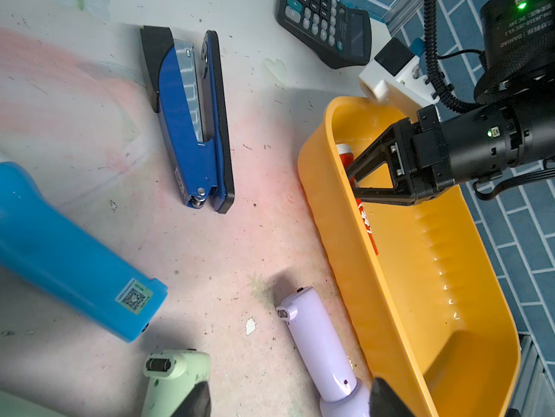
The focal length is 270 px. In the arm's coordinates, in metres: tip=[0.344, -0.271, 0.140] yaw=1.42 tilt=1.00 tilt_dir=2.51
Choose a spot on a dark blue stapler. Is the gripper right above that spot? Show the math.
Dark blue stapler: at (194, 122)
Where the gripper would land: (202, 367)
Error right in the picture ≈ -0.026 m
Error up in the picture ≈ 0.165 m
Picture right, in the arm's axes = (cos(yaw), sin(yaw)) = (cos(1.42), sin(1.42)) = (0.150, 0.989)
Picture up, in the arm's axes = (-sin(yaw), cos(yaw)) = (-0.989, 0.150)
Move = error right × picture right + error up × picture up = -0.026 × (0.150, 0.989) + 0.165 × (-0.989, 0.150) = (-0.167, -0.001) m
New position = tip + move = (0.344, -0.271) + (-0.167, -0.001) = (0.177, -0.272) m
Length of the move = √((-0.167)² + (-0.001)²) = 0.167 m
Lined up (within 0.02 m)? 0.167 ≥ 0.02, so no
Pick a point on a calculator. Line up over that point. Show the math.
Calculator: at (332, 26)
Where the gripper would land: (202, 367)
Error right in the picture ≈ 0.135 m
Error up in the picture ≈ 0.402 m
Picture right, in the arm's axes = (cos(yaw), sin(yaw)) = (cos(1.42), sin(1.42)) = (0.150, 0.989)
Picture up, in the arm's axes = (-sin(yaw), cos(yaw)) = (-0.989, 0.150)
Move = error right × picture right + error up × picture up = 0.135 × (0.150, 0.989) + 0.402 × (-0.989, 0.150) = (-0.377, 0.194) m
New position = tip + move = (0.344, -0.271) + (-0.377, 0.194) = (-0.033, -0.077) m
Length of the move = √((-0.377)² + 0.194²) = 0.424 m
Lined up before moving (within 0.02 m)? 0.424 ≥ 0.02, so no
